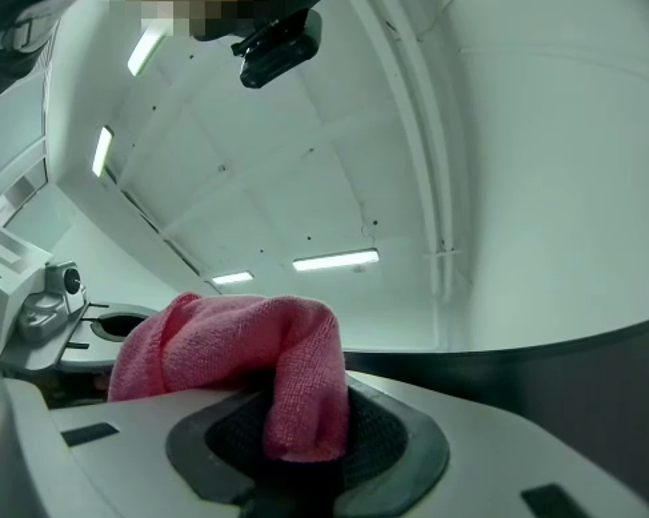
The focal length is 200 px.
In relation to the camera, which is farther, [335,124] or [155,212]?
[155,212]

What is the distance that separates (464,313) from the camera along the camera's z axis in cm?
249.4

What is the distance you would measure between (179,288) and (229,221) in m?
2.326

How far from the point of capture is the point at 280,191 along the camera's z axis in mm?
2556

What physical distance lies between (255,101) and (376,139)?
134.5 cm

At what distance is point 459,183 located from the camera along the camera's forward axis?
181.0 centimetres

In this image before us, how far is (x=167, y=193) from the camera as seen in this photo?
2.991 m

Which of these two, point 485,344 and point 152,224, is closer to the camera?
point 485,344

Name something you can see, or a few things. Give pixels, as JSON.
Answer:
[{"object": "cloth", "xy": [301, 400]}]

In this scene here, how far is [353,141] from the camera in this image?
1946 millimetres

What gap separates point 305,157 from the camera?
217.5cm

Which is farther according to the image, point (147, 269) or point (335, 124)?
point (147, 269)

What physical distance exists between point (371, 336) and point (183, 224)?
394.7 cm

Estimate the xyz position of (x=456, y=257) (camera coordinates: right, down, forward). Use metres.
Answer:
(1.642, -0.034, 2.304)

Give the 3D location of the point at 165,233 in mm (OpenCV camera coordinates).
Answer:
(-3446, -607, 3686)

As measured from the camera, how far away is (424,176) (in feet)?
4.907

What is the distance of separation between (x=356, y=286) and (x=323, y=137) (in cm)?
235.1

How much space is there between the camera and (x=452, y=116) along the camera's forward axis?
1424 millimetres
